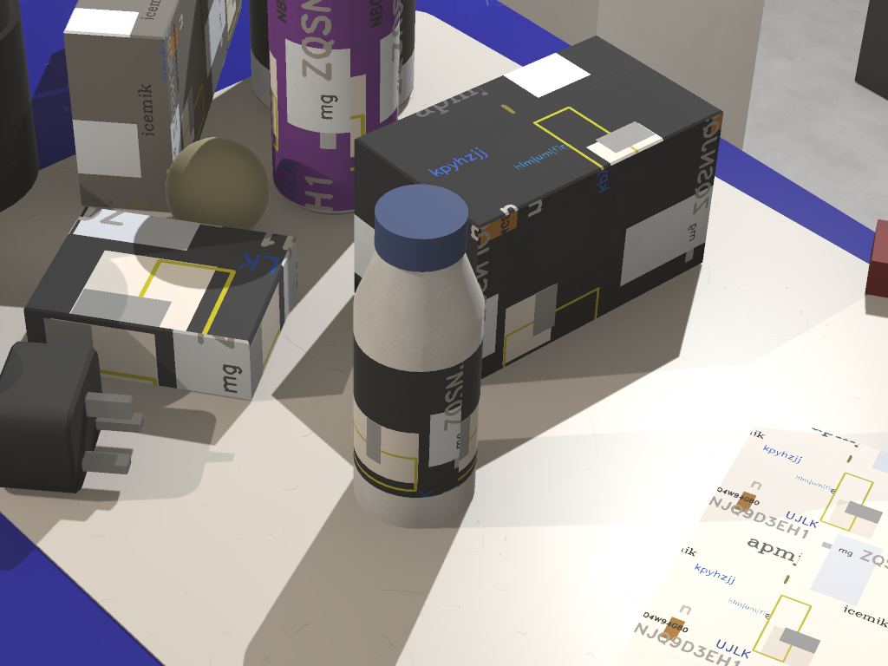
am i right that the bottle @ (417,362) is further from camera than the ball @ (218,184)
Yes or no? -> No
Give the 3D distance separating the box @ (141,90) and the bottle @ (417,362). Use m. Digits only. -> 0.216
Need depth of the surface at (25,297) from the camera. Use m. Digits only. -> 0.787
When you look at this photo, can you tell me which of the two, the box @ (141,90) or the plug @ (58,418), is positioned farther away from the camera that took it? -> box
